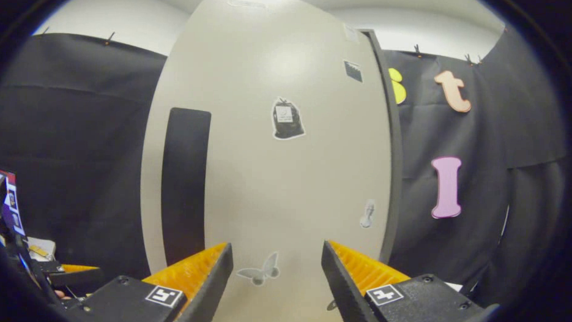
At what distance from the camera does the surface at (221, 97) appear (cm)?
17.3 cm.
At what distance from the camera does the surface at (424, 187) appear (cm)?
70.9 cm.
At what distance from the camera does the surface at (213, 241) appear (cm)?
15.9 cm.
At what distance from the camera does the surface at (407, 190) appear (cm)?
73.9 cm.
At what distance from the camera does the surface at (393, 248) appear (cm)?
70.3 cm.
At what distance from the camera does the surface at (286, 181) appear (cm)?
20.7 cm.
